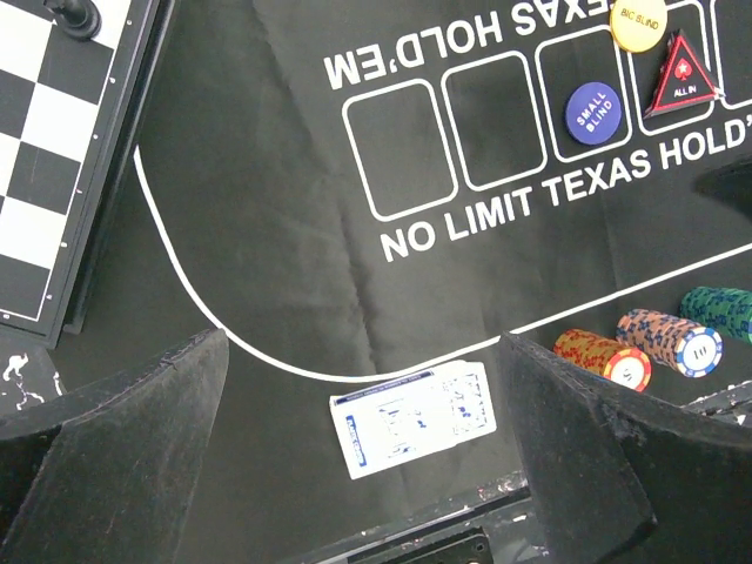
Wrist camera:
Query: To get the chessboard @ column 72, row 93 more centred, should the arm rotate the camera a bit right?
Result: no
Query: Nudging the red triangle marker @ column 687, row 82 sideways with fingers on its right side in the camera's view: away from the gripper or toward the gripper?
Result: toward the gripper
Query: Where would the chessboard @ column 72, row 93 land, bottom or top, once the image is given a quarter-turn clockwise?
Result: top
